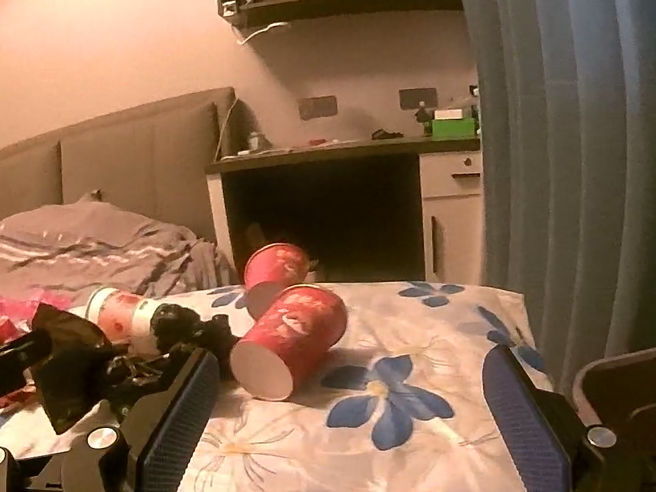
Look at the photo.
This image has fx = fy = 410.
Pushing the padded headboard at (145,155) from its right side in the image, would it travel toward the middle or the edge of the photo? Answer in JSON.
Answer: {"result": "the edge"}
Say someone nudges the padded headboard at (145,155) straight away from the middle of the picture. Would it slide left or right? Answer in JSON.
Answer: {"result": "left"}
